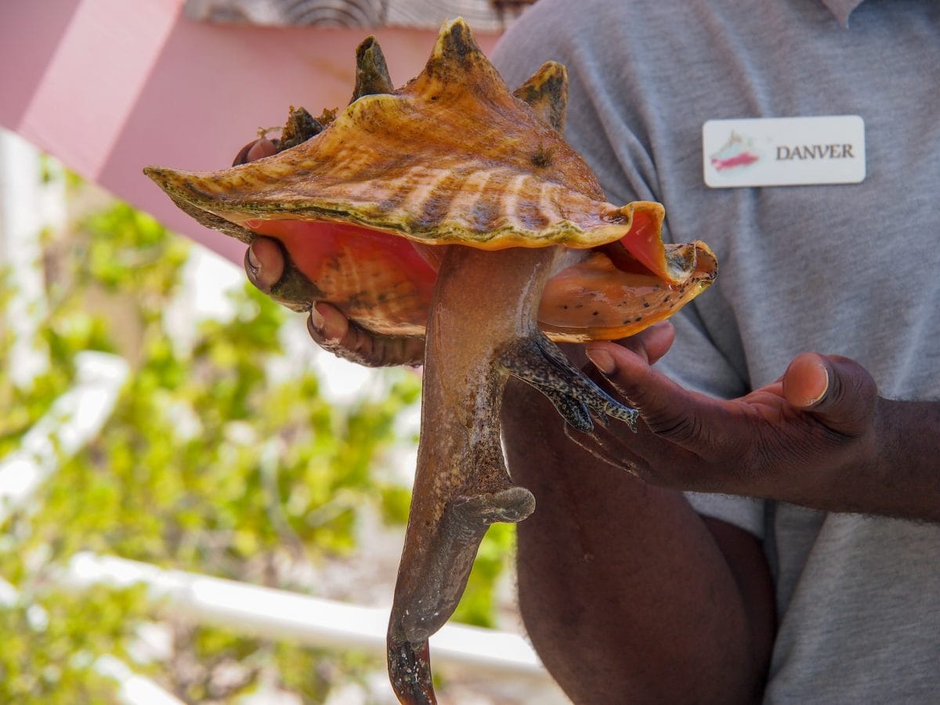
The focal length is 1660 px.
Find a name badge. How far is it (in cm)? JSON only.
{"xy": [783, 150], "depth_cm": 77.0}
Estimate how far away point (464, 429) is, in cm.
51.5
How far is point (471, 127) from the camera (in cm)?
54.2
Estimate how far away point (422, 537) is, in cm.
50.9
